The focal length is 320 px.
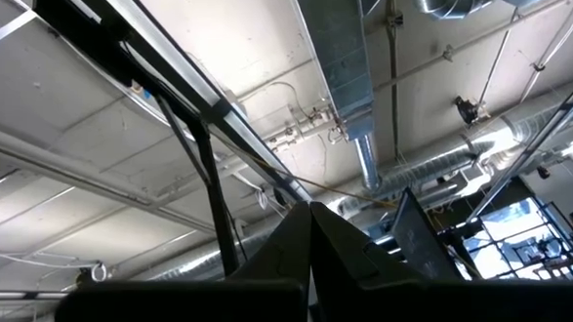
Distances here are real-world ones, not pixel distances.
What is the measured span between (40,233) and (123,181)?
142.9cm

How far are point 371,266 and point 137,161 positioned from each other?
3.426 m

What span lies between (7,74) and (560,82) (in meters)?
5.983

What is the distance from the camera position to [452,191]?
5.436m

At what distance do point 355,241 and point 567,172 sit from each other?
7.151 meters

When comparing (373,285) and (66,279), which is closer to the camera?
(373,285)

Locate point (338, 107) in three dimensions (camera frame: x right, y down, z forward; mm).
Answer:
(456, -471, 2809)

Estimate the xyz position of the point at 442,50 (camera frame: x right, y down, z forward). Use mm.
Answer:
(1597, -1134, 3239)

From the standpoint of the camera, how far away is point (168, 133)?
2.968 metres

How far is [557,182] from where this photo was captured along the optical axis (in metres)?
5.424

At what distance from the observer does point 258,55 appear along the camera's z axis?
2534 millimetres

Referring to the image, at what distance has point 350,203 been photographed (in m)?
5.051

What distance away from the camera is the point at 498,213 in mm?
5865

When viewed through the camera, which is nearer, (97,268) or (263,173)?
(263,173)

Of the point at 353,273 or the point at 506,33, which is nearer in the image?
the point at 353,273

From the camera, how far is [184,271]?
5.030 metres

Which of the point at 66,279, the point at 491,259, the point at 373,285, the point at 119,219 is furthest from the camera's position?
the point at 491,259

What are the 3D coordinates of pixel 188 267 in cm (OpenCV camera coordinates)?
(-155.6, 170.1, 500.4)

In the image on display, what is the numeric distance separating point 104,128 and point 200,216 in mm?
1858

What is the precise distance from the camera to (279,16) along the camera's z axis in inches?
90.84

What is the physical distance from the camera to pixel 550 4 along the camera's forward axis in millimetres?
3000

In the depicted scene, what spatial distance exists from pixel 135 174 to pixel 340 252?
358.6 cm

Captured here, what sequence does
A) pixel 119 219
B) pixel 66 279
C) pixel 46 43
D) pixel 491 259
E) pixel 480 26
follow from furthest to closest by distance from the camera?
1. pixel 491 259
2. pixel 66 279
3. pixel 119 219
4. pixel 480 26
5. pixel 46 43
